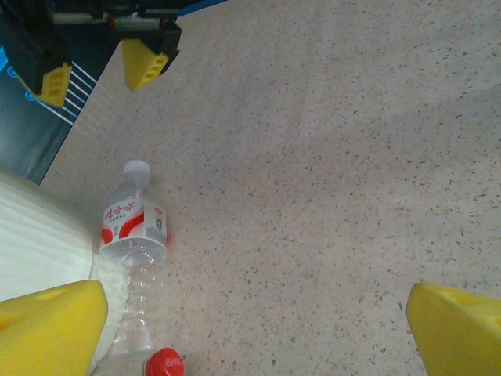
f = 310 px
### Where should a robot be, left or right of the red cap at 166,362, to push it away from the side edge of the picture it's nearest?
Left.

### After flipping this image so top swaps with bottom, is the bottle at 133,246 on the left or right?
Left.

